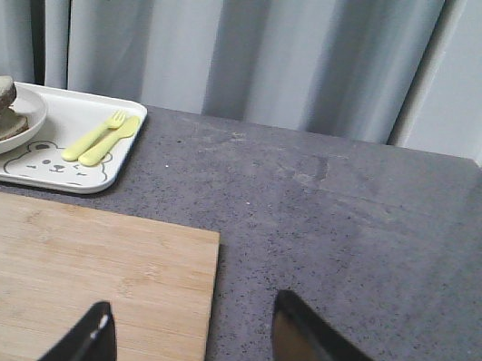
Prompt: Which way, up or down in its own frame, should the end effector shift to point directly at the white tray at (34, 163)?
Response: Down

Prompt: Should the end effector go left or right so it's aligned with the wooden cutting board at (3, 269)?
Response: Left

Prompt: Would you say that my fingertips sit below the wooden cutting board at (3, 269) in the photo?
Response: Yes

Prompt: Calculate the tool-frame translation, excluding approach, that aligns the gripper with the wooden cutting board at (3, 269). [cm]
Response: Left 15.0 cm, down 9.9 cm

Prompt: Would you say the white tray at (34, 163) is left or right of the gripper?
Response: Left

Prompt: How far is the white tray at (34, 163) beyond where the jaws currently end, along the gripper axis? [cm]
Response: 40.3 cm

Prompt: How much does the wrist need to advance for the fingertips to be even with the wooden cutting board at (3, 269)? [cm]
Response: 21.5 cm

